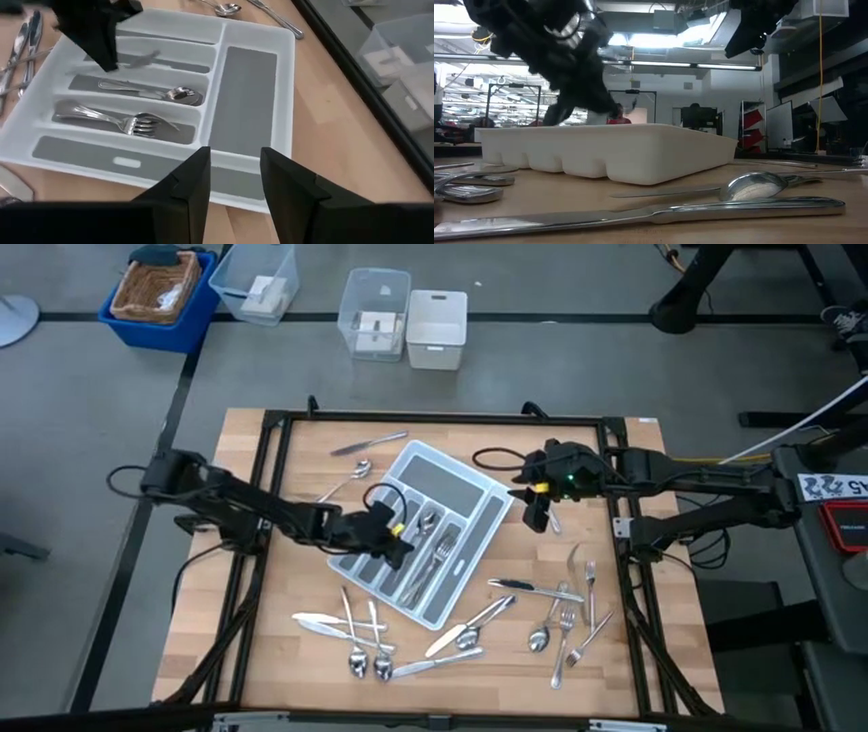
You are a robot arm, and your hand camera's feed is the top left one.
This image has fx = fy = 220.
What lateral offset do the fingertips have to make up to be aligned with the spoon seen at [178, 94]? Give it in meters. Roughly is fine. left by 0.07 meters
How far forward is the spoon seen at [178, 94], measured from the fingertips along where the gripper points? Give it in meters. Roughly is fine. ~0.26 meters
